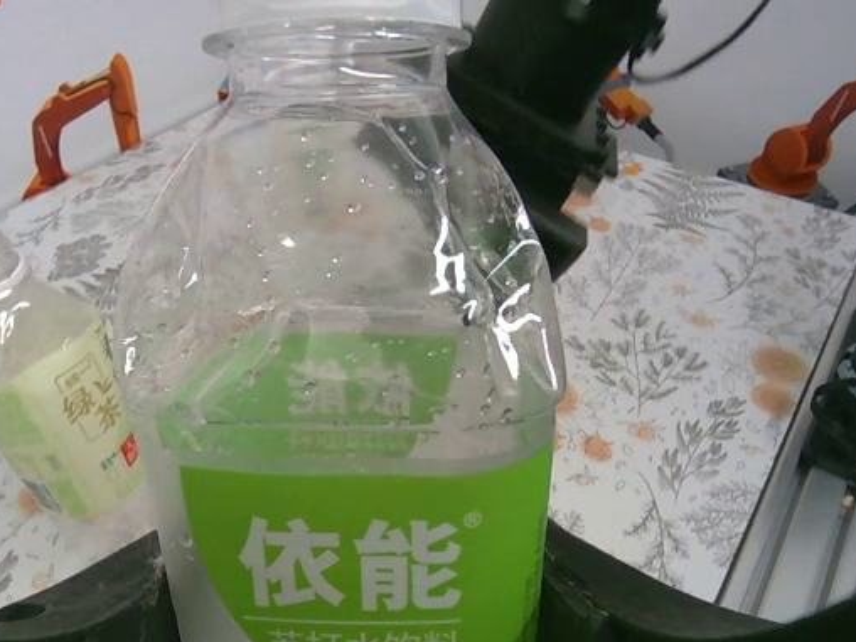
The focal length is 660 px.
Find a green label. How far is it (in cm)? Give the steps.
Pixel: (386, 588)
Opposite edges: (228, 608), (538, 592)
Apparent size = √((538 − 228)² + (608 − 592)²) = 310 px
Physical size ≈ 3.9 cm
Depth = focal length × physical size ÷ apparent size = 660 × 3.9 ÷ 310 = 8.3 cm
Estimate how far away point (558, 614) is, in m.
0.083
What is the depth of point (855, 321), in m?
0.517
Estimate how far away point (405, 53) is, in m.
0.078
